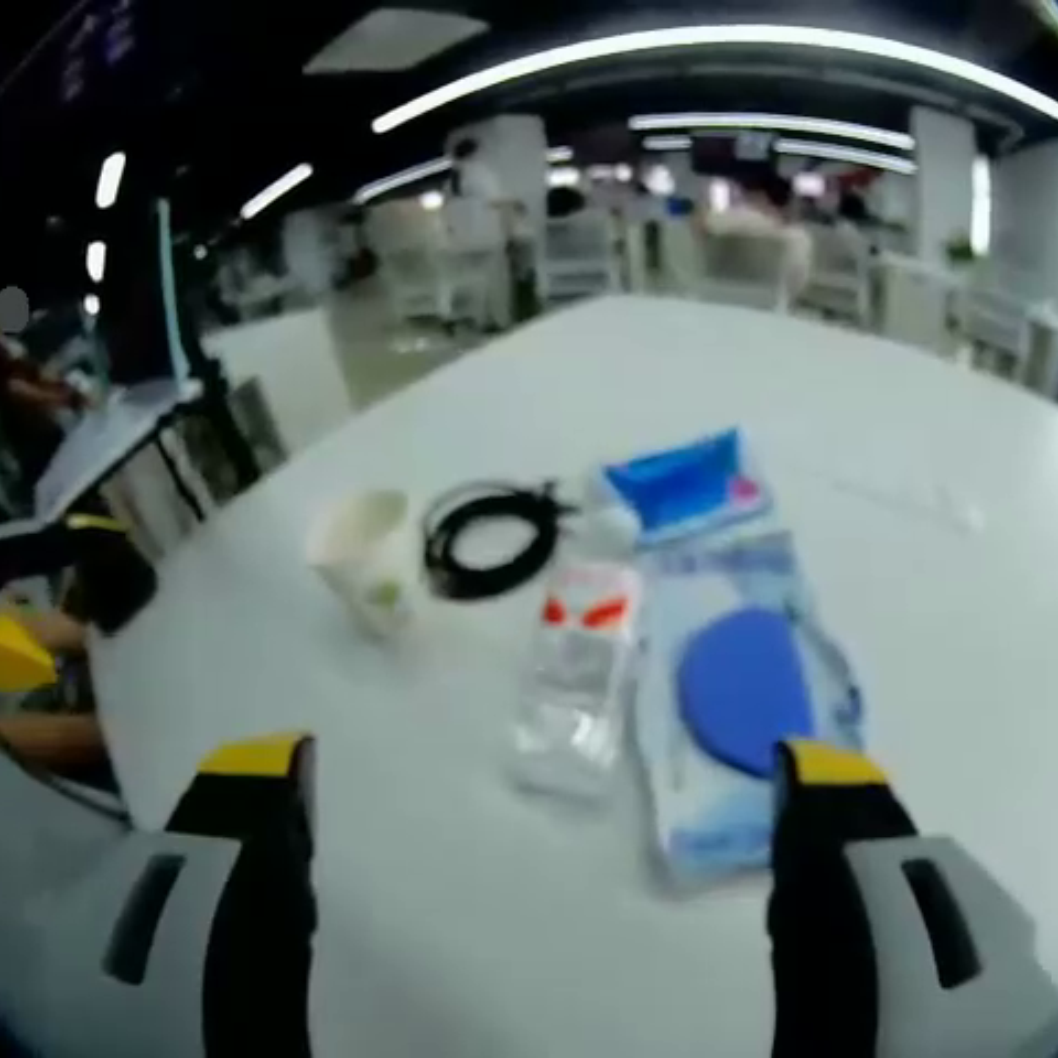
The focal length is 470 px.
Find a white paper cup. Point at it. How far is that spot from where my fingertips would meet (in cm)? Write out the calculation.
Where the fingertips would meet: pixel (574, 729), depth: about 12.8 cm
White paper cup: pixel (364, 552), depth: about 24.7 cm
Ahead = object depth - fingertip depth = 24.7 - 12.8 = 11.9 cm
Right of the fingertips: about -10.5 cm
Down from the fingertips: about -4.8 cm
Total distance = sqrt(ahead^2 + right^2 + down^2) = sqrt(11.9^2 + (-10.5)^2 + (-4.8)^2) = 16.6 cm
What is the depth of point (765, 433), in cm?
43.5
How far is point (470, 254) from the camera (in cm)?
266.4
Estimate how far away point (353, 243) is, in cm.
415.8
